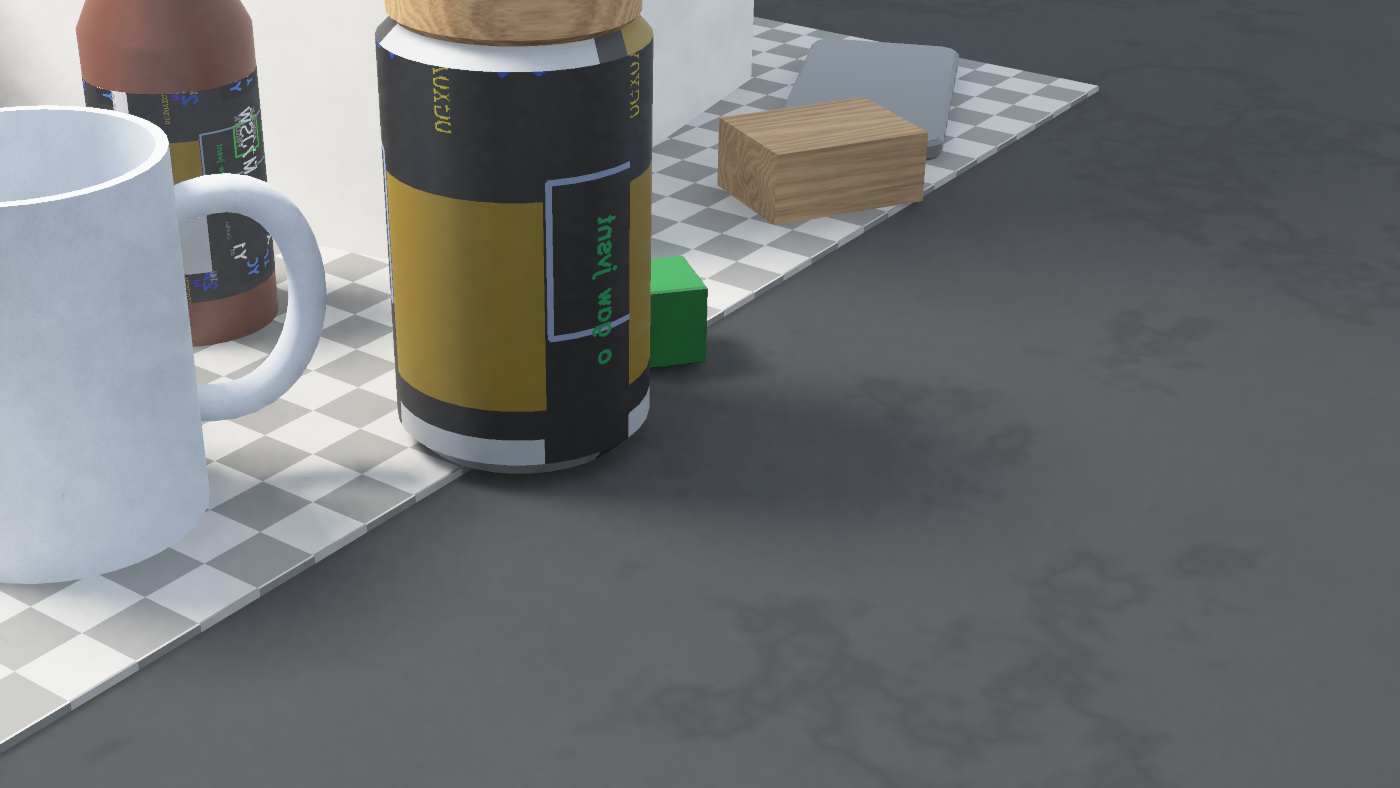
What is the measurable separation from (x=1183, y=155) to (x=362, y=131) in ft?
1.146

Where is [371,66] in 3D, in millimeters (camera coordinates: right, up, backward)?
(-110, 109, -598)

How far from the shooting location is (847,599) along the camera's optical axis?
448mm

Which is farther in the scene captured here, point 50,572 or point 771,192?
point 771,192

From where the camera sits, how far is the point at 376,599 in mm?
443

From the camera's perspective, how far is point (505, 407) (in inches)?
18.88

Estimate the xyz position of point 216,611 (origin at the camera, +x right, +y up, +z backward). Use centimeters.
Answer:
(-11.7, -5.3, -43.3)

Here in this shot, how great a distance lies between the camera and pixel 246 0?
60.7 cm

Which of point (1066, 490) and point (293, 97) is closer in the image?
point (1066, 490)

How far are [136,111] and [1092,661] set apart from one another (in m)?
0.315

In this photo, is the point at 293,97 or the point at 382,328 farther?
the point at 293,97

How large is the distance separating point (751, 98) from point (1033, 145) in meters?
0.128

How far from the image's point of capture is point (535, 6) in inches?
17.09

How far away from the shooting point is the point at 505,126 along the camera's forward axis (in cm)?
44.4

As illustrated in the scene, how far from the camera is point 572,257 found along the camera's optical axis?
46.4 cm

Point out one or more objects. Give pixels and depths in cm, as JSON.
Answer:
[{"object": "block", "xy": [821, 160], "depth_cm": 66.2}]

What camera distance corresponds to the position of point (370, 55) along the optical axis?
0.596m

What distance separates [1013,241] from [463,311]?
0.266m
